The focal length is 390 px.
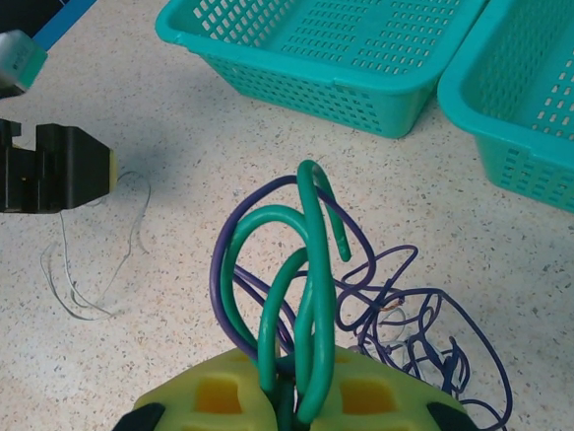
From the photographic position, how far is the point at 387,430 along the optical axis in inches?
2.27

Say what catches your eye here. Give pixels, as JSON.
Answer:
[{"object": "green cable", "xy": [314, 271]}, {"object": "purple cables", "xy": [421, 322]}]

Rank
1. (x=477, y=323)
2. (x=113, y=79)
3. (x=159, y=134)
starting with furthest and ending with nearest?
(x=113, y=79), (x=159, y=134), (x=477, y=323)

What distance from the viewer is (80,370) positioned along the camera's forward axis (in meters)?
0.323

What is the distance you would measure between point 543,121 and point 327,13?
0.859 feet

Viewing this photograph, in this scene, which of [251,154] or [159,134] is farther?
[159,134]

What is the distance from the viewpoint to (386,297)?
280 millimetres

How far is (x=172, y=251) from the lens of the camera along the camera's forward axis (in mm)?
354

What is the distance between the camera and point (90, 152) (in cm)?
28.5

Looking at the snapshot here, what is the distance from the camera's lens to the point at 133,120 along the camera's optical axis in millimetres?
457

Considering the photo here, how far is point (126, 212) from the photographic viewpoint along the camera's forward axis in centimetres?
39.2

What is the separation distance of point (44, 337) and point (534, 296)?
402mm

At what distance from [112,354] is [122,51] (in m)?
0.413

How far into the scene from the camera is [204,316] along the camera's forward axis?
0.315 meters

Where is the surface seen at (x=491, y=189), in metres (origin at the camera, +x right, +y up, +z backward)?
(0.159, 0.020, -0.296)

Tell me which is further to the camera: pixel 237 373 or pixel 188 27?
pixel 188 27

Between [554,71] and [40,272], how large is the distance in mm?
513

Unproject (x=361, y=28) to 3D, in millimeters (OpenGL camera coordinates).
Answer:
(81, 202, -414)
